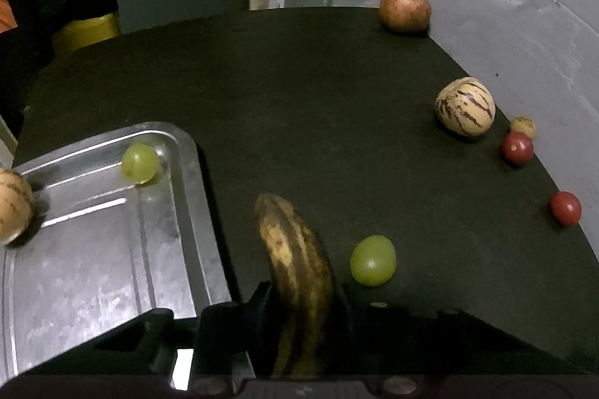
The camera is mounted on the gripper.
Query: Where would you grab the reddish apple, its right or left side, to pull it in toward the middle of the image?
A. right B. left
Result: B.
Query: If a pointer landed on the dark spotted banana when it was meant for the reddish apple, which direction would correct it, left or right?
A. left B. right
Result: B.
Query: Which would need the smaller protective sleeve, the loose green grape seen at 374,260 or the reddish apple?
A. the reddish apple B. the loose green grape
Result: B.
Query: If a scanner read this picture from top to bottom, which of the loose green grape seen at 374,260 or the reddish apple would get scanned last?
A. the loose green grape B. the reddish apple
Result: A.
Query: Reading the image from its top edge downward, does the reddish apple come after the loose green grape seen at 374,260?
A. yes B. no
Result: B.
